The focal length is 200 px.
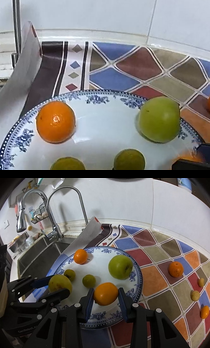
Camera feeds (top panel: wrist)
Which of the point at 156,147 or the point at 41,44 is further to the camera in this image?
the point at 41,44

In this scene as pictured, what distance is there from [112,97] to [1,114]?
0.458ft

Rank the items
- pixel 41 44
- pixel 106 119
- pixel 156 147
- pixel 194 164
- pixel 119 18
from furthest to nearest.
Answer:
pixel 119 18 > pixel 41 44 > pixel 106 119 > pixel 156 147 > pixel 194 164

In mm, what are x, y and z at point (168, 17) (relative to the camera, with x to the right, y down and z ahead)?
(122, -141, 360)

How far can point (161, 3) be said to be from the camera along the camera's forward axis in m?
0.344

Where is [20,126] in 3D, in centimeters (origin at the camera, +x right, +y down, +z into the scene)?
(-8.9, 4.0, 18.7)

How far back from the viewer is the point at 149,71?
1.212 feet

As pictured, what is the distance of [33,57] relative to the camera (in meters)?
0.294

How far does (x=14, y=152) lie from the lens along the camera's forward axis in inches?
6.23

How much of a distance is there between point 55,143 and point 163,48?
288 mm

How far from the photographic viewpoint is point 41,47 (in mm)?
328

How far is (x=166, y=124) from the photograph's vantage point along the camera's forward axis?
186mm

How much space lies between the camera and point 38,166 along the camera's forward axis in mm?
155

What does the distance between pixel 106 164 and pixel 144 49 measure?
0.809 ft

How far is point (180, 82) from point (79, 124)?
0.232 metres

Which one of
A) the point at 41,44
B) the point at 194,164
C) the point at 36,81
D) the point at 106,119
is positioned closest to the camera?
the point at 194,164

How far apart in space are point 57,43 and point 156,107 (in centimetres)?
21.8

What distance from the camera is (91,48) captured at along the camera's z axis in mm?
344

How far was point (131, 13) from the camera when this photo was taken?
1.152ft

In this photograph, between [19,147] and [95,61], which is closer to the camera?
[19,147]

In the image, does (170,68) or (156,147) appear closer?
(156,147)

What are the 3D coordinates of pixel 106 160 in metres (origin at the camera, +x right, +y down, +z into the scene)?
(0.001, 0.072, 0.177)

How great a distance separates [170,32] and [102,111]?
24.4 centimetres
